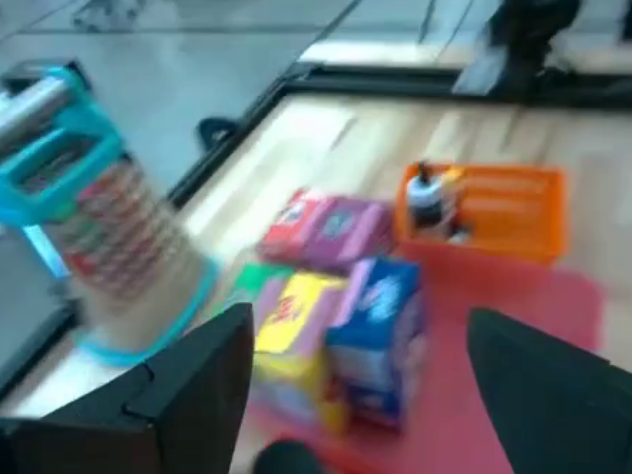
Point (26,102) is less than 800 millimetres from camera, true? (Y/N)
Y.
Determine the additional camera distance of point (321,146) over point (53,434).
608 millimetres.
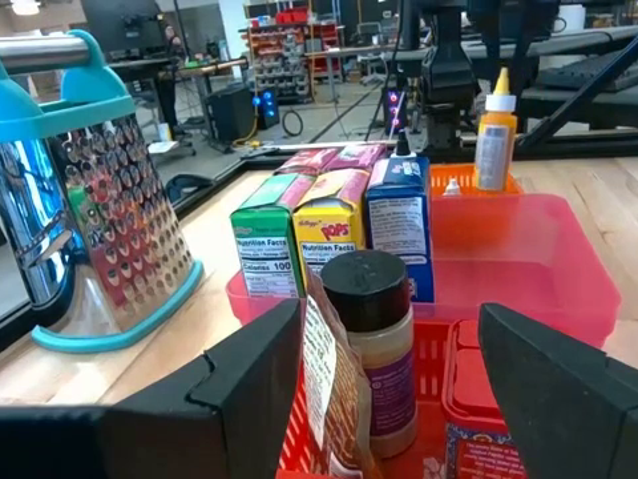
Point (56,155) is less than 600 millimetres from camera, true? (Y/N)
Y.
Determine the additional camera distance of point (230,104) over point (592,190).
3023 millimetres.
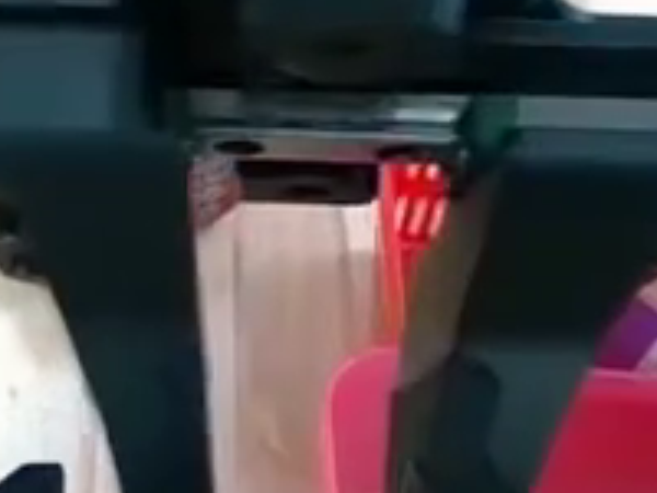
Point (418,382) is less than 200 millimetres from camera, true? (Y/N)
Y.
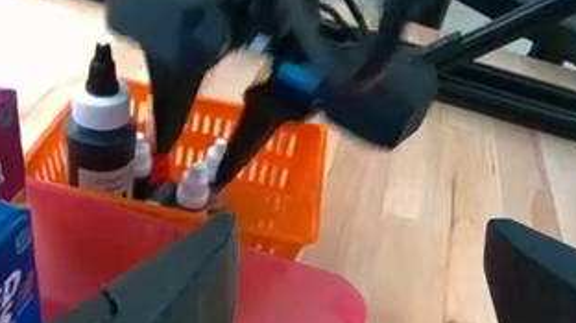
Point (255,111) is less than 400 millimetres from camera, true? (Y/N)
Y.
